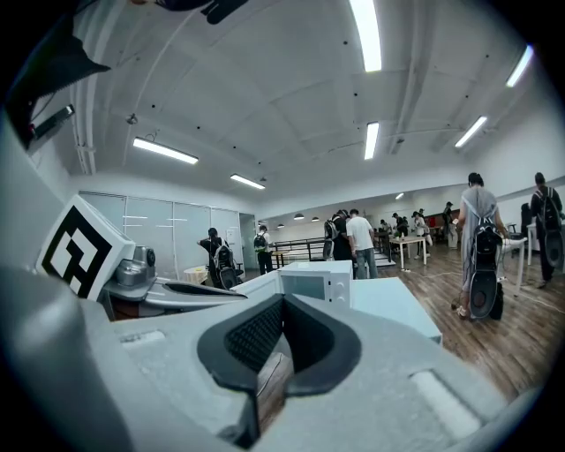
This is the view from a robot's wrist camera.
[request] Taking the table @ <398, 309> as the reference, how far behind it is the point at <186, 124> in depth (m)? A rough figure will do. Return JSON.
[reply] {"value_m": 1.5}
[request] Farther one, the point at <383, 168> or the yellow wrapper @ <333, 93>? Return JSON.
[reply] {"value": null}
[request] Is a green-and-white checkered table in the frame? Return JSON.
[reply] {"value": false}
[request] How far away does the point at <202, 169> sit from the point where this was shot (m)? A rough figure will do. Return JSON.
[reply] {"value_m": 3.4}
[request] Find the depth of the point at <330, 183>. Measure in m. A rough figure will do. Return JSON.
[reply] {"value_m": 4.2}
